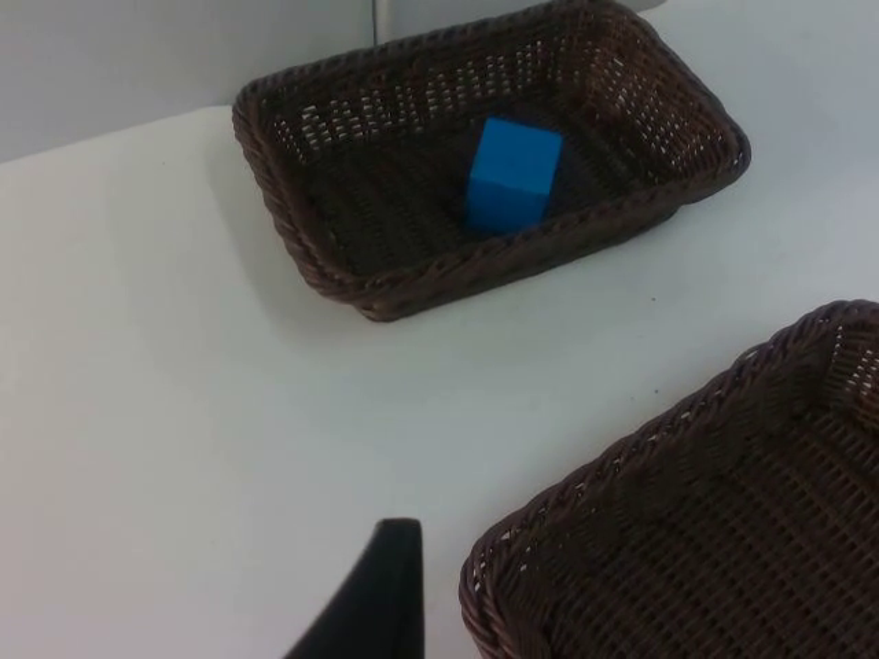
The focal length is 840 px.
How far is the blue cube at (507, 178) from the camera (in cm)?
50.8
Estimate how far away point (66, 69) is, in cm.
55.8
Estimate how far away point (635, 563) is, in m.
0.436
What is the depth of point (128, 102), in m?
0.597
